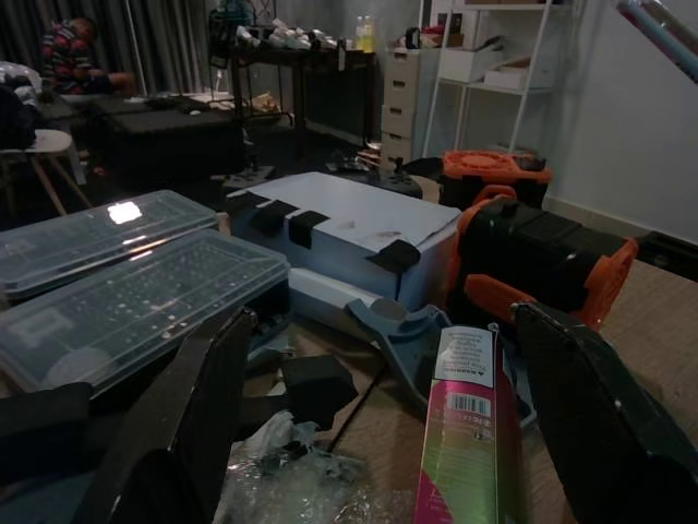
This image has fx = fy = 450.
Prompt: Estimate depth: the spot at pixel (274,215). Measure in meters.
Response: About 0.336 meters.

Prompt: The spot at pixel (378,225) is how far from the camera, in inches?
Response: Looks like 12.7 inches.

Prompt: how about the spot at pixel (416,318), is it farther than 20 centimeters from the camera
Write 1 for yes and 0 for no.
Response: 1

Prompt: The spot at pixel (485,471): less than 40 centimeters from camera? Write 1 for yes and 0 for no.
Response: 1

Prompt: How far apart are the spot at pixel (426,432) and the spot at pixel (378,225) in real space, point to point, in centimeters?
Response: About 16.6 centimeters.

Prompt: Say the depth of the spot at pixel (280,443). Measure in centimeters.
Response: Close to 19.0 centimeters.

